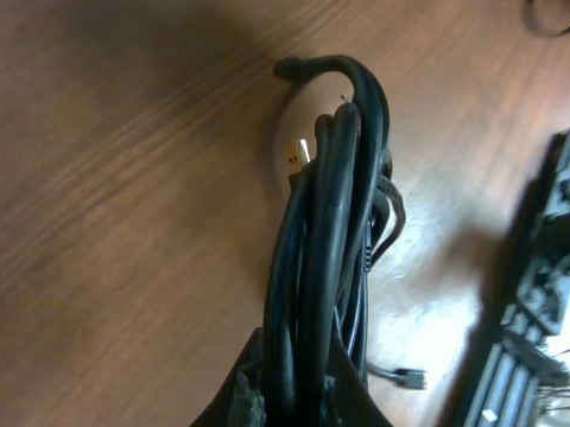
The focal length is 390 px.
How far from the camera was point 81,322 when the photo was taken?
0.245 meters

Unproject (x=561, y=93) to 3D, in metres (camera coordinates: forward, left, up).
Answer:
(0.556, -0.414, 0.181)

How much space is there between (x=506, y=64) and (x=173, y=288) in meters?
0.525

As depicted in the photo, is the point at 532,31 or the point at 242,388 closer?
the point at 242,388

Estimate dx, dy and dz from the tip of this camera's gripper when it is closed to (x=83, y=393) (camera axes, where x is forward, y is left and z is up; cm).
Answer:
(14.1, 12.4, -7.5)

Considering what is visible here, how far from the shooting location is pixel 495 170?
0.446 meters

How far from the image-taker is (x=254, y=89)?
1.130ft

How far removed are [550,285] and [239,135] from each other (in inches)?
13.60

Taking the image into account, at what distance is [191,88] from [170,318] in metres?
0.183

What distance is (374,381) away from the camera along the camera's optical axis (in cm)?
31.1

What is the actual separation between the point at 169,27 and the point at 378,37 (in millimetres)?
230

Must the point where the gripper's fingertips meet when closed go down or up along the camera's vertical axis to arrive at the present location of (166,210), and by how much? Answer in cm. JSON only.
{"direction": "up", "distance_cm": 3.6}

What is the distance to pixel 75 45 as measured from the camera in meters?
0.293

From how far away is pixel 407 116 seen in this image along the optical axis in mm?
411

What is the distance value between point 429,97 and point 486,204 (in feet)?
0.451

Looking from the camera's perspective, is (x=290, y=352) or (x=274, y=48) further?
(x=274, y=48)

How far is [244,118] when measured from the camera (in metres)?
0.332

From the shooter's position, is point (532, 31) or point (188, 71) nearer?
point (188, 71)

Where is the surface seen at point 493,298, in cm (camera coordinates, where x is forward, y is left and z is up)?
(38.9, -21.6, -8.8)

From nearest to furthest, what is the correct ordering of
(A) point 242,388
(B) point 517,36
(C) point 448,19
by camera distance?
(A) point 242,388 → (C) point 448,19 → (B) point 517,36

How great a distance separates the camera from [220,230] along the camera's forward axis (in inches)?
11.69

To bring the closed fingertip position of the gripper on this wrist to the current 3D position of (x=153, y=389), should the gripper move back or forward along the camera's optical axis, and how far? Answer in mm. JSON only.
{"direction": "forward", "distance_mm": 155}

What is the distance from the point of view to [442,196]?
400mm

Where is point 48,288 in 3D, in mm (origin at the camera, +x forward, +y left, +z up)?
(244, 147, -47)

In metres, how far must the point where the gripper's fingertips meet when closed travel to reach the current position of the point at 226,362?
0.195

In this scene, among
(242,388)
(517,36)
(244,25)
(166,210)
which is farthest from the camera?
(517,36)

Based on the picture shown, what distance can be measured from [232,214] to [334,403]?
24.9 centimetres
